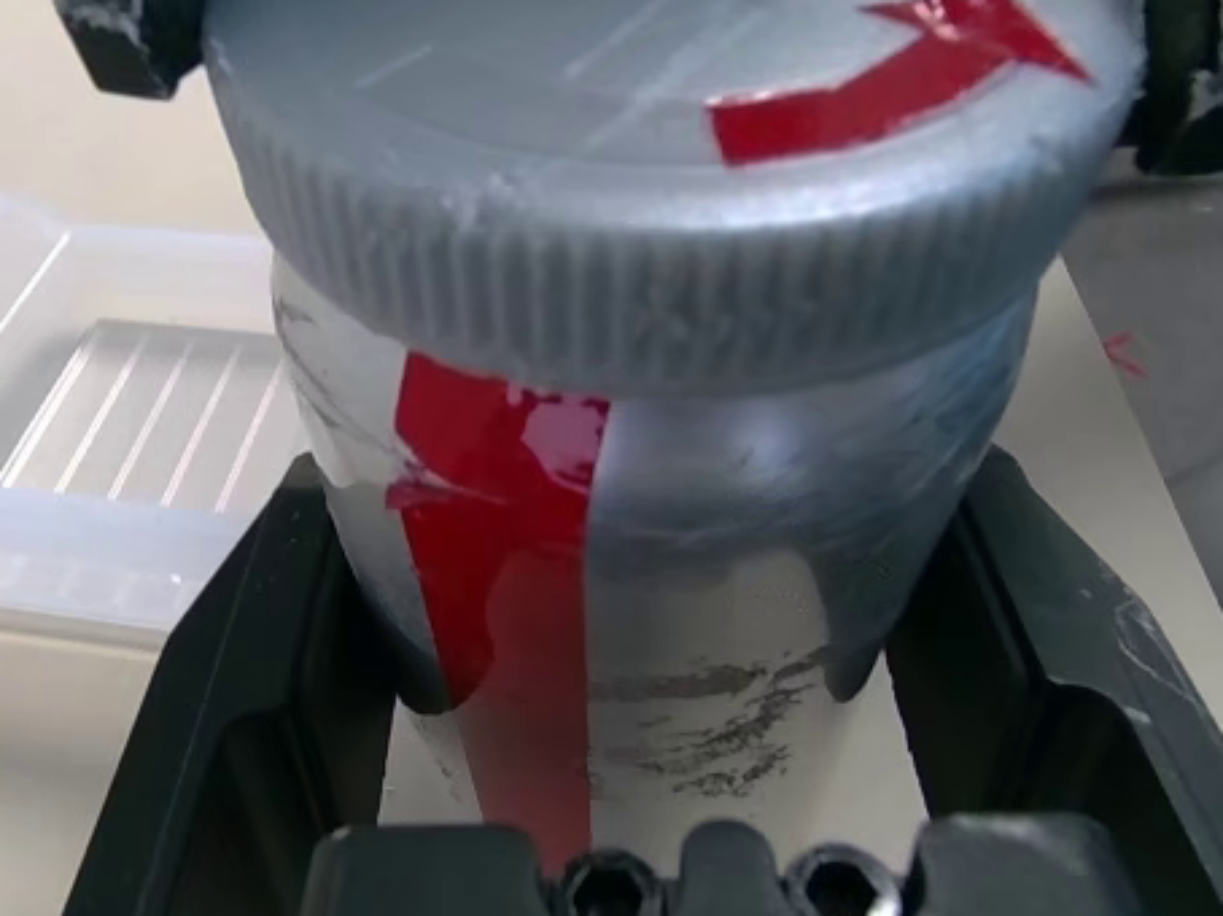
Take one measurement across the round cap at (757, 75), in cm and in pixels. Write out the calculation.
Real size ≈ 5.2 cm
Edge pixels: (211, 75), (1135, 75)
Apparent size = 1135 − 211 = 924 px
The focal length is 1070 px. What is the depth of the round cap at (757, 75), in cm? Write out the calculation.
Distance from the camera = focal length × real size / apparent size = 1070 × 5.2 / 924 = 6.0 cm
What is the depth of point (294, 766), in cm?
8.1
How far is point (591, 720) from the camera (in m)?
0.084
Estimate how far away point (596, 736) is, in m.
0.086
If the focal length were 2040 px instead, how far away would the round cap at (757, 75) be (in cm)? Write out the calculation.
Distance from the camera = focal length × real size / apparent size = 2040 × 5.2 / 924 = 11.5 cm
